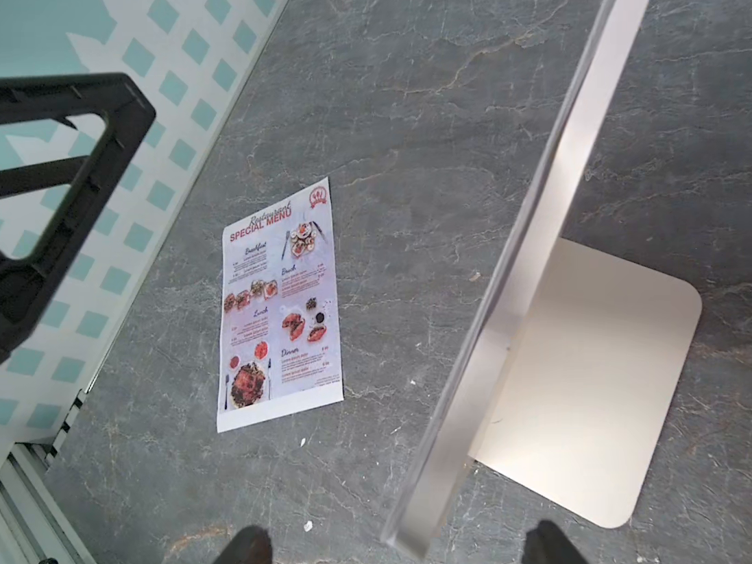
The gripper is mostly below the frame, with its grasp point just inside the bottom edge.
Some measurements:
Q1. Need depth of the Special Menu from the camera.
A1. The camera is 17.4 inches from the Special Menu.

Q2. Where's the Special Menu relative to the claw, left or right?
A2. I'd say left.

